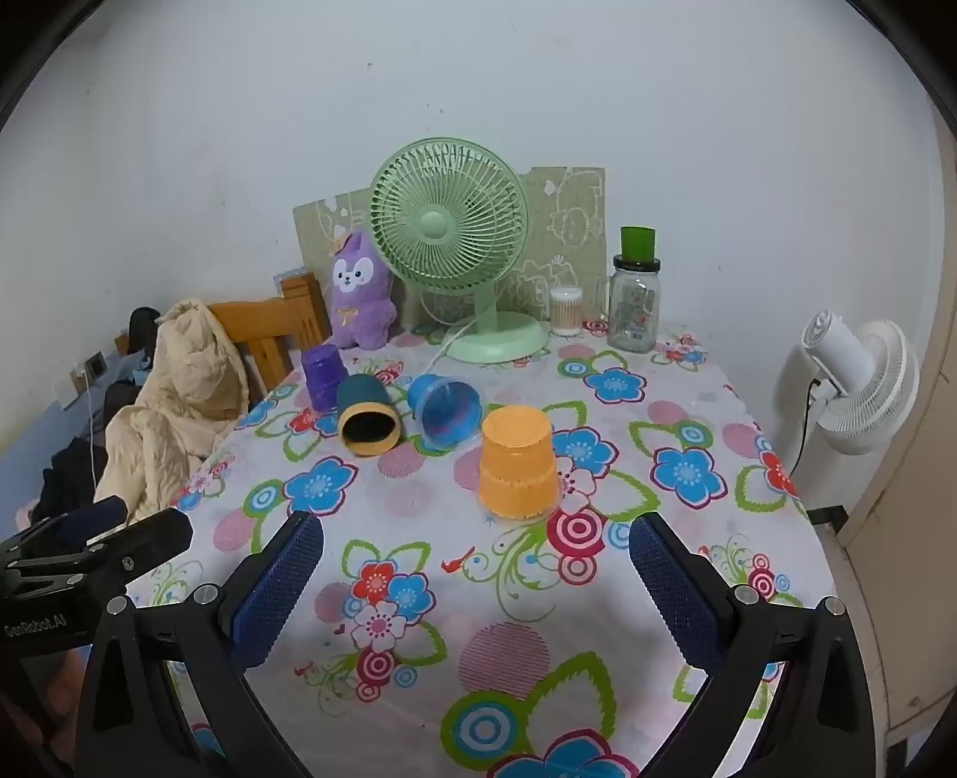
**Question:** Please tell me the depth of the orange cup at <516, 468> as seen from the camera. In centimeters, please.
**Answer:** 26.8cm

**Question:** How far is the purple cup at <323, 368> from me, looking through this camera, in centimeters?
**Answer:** 44.5cm

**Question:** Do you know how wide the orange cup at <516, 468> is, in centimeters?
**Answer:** 5.8cm

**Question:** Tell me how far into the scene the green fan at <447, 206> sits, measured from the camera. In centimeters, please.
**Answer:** 39.0cm

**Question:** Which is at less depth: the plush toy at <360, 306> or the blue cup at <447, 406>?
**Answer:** the blue cup

